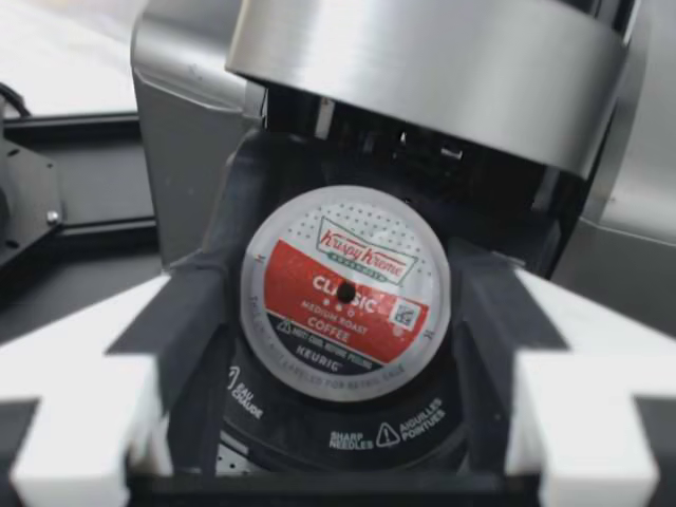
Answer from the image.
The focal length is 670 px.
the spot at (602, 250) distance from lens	23.4 centimeters
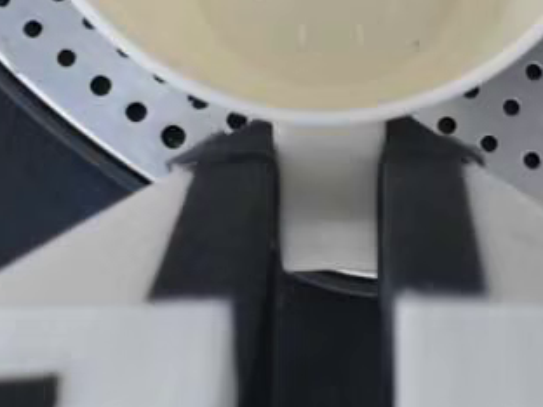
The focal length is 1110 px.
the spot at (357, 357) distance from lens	25.4 centimeters
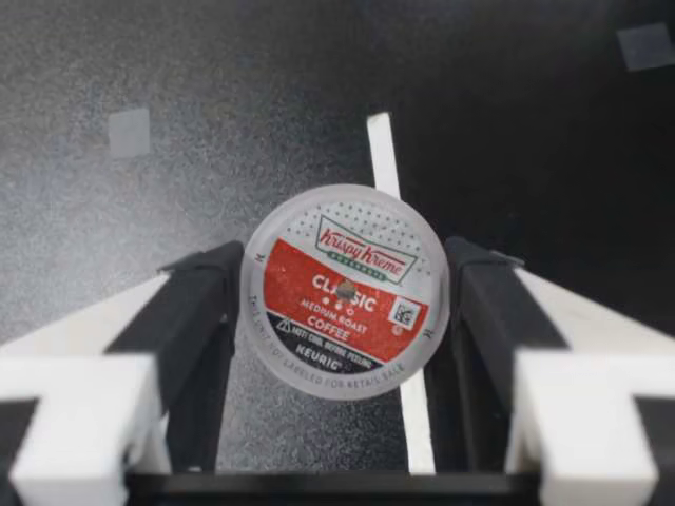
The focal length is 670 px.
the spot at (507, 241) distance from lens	25.1 centimeters
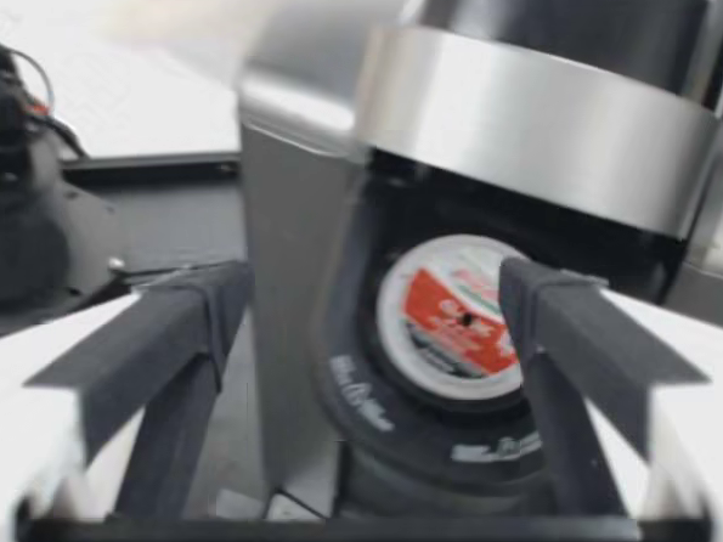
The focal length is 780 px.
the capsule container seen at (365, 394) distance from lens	23.5 centimeters
